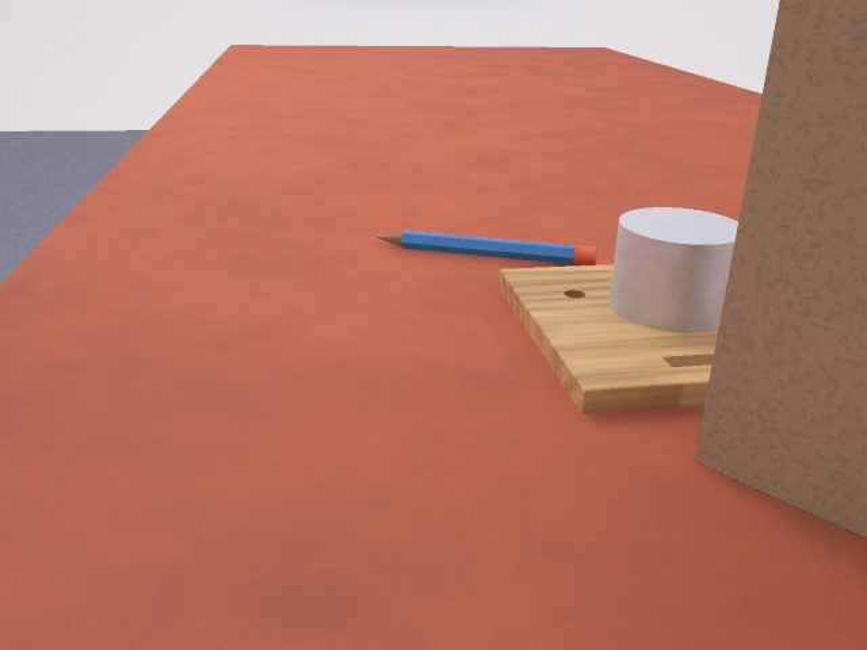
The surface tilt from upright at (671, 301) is 0 degrees.
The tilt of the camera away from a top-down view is 65 degrees.
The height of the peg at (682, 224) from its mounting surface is 1.6 inches.
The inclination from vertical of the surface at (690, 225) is 90 degrees.
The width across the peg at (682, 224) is 2.2 inches.
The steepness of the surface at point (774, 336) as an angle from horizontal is 90 degrees.
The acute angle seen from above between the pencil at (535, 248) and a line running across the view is 13 degrees.
